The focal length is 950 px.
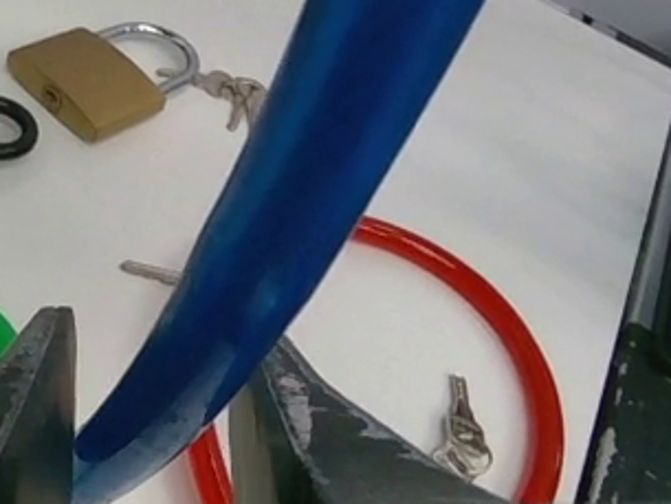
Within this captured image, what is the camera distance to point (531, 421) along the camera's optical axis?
43.9 centimetres

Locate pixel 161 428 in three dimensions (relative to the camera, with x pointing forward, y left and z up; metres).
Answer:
(0.103, 0.019, -0.019)

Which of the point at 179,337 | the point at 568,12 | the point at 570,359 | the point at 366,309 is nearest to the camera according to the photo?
the point at 179,337

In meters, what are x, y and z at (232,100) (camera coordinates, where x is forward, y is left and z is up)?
(0.512, 0.057, 0.082)

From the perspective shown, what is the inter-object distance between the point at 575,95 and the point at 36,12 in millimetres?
354

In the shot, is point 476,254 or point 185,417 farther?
point 476,254

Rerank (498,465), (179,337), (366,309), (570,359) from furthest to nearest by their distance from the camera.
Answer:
(570,359) → (366,309) → (498,465) → (179,337)

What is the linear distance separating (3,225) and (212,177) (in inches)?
4.42

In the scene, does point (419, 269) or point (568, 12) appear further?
point (568, 12)

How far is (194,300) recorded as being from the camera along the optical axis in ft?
0.299

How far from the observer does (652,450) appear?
17.89 inches

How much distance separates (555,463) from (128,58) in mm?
277

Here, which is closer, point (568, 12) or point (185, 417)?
point (185, 417)

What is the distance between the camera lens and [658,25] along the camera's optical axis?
80.5 centimetres

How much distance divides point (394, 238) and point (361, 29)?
0.408m

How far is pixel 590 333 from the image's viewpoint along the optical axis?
496mm

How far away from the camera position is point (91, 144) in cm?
44.7

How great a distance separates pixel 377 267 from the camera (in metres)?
0.468

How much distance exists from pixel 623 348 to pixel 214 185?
215 mm

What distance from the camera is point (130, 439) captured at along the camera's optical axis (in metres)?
0.106

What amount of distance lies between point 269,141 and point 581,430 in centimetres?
39.6

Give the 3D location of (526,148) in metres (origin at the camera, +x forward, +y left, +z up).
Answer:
(0.587, -0.109, 0.062)

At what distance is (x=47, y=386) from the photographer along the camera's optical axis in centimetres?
10.7
